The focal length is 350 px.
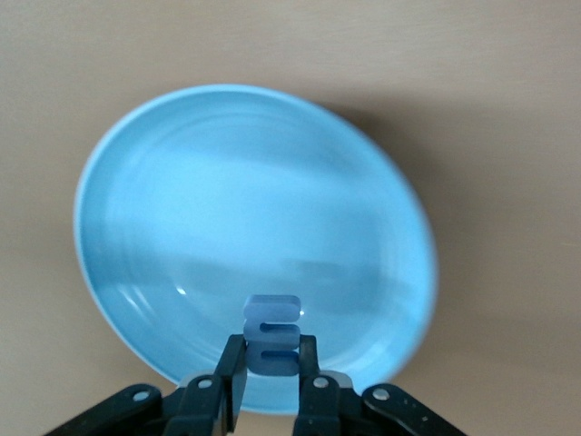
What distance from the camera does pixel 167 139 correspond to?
0.603ft

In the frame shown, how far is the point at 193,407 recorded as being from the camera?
10.2 centimetres

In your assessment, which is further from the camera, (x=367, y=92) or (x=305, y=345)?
(x=367, y=92)

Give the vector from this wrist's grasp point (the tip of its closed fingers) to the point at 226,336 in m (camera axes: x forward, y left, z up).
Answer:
(0.068, 0.034, -0.014)

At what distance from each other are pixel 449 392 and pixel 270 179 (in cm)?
17.8

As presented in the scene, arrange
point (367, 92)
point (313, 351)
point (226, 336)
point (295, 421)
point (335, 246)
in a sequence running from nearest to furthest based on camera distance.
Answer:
point (295, 421)
point (313, 351)
point (367, 92)
point (335, 246)
point (226, 336)

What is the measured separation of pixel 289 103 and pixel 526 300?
166mm

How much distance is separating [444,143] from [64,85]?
208 mm

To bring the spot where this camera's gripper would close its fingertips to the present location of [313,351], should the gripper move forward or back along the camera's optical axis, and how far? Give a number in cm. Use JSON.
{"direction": "back", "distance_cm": 2.2}

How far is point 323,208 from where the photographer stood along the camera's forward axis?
18.9 centimetres

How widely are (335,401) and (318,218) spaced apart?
10.2 cm

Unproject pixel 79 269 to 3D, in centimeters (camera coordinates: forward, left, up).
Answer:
(24.5, 15.0, -3.3)

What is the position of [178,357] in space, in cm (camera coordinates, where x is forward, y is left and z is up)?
(23.5, 7.7, -9.1)

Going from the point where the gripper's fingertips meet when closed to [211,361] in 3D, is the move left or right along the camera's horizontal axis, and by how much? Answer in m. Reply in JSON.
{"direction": "left", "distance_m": 0.045}

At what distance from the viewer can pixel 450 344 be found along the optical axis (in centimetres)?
21.1

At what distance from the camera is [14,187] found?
230mm

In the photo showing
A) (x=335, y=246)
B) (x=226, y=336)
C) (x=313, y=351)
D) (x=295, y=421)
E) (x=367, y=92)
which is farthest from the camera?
(x=226, y=336)

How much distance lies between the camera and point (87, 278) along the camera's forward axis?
21.1cm

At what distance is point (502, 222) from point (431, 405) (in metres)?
0.133

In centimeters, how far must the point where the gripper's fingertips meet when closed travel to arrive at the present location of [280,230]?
6.7

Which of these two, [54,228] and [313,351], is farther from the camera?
[54,228]

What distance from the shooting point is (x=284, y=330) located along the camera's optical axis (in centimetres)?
14.8

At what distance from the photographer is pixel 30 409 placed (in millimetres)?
317

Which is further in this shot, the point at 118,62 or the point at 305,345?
the point at 118,62

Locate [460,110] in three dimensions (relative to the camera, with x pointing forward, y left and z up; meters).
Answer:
(0.165, -0.079, 0.053)

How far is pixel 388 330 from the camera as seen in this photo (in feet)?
0.635
